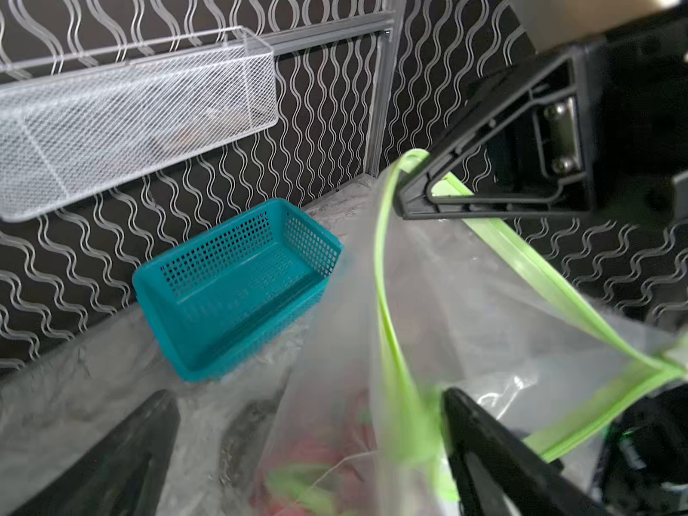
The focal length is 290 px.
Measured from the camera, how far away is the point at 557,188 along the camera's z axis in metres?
0.135

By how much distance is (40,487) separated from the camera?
375 millimetres

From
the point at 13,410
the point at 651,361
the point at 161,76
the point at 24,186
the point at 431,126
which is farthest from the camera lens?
the point at 431,126

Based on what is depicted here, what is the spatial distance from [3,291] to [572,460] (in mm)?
926

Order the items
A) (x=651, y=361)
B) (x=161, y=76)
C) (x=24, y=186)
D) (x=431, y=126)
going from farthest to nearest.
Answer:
(x=431, y=126)
(x=161, y=76)
(x=24, y=186)
(x=651, y=361)

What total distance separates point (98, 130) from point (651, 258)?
3.121ft

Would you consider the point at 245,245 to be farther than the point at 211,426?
Yes

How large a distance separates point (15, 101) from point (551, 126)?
0.459m

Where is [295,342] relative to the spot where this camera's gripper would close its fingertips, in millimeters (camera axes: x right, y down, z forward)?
(-86, 106, 461)

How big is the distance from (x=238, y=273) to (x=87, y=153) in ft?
1.238

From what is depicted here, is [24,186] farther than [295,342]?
No

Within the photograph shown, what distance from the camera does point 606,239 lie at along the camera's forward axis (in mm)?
671

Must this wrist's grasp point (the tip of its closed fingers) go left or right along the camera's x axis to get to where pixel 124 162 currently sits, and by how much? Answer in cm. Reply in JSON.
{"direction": "left", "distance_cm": 27.1}

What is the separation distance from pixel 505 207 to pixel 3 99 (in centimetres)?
46.7

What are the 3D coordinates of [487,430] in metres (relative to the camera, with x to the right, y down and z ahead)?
(0.036, 0.041, 0.080)

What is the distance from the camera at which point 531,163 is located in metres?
0.139

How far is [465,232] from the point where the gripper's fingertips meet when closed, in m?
0.113

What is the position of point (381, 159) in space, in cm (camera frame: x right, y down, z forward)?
(12.4, -32.5, 101.6)

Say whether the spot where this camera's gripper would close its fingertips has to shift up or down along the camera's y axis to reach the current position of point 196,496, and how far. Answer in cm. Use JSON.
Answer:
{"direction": "down", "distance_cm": 26.4}

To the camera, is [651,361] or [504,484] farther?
[651,361]

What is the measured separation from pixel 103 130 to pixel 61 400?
438mm

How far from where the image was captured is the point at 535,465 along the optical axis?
0.070m

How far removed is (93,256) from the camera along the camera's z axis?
49.6cm

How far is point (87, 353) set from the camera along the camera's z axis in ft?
1.637

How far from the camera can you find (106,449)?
0.065 meters

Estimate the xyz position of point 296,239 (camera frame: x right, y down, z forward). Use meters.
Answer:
(-0.118, -0.043, 0.683)

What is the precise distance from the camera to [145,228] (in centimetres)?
54.5
